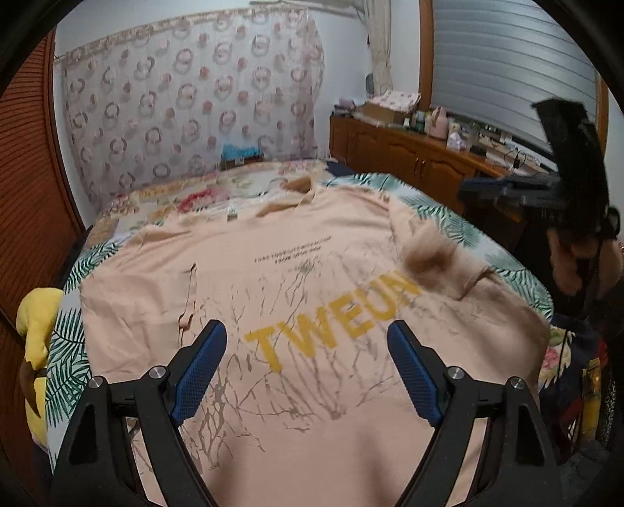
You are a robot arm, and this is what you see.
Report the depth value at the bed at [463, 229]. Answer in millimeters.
360 millimeters

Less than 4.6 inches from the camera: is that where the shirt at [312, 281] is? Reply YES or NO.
NO

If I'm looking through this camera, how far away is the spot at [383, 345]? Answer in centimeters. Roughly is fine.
19 centimeters

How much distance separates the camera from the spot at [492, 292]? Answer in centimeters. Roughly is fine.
23 centimeters

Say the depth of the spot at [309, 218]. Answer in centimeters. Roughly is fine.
35 centimeters

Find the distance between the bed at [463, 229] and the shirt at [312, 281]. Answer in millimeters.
302 millimeters

